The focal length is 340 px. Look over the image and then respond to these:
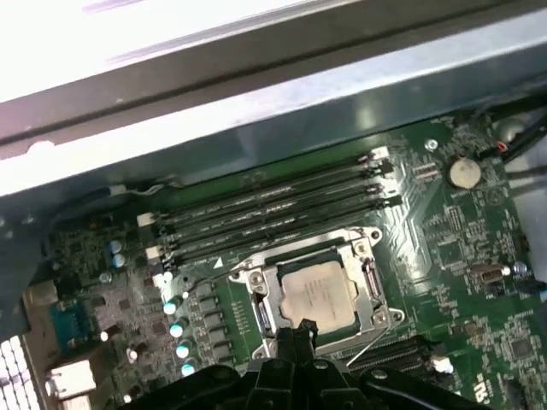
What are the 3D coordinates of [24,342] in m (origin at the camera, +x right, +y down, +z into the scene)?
(-0.136, 0.073, 0.183)

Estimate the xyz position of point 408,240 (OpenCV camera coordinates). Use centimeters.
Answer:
(9.0, 2.0, 22.3)

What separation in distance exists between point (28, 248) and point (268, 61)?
0.164 metres

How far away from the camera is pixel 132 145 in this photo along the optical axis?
2.78 inches

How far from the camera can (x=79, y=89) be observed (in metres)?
0.069

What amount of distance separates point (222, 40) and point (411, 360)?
0.731 ft

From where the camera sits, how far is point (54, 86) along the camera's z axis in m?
0.069

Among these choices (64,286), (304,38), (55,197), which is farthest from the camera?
(64,286)

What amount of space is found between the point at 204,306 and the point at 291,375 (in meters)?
0.123

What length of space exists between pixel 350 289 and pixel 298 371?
4.37 inches

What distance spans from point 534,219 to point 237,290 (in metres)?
0.215

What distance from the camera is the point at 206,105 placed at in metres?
0.071

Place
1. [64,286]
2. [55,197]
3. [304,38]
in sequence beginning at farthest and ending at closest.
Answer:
[64,286] → [55,197] → [304,38]

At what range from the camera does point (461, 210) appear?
0.733 feet

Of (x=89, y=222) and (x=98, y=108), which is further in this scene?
(x=89, y=222)

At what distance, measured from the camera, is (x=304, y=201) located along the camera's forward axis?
220 mm

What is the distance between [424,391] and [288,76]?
95mm

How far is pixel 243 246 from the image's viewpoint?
219 mm

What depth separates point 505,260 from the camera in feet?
0.735

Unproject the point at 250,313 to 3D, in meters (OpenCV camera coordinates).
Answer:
(-0.014, 0.068, 0.222)

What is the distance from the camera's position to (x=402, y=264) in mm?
223

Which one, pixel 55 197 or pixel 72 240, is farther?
pixel 72 240

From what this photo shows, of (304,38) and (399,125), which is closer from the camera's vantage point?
(304,38)
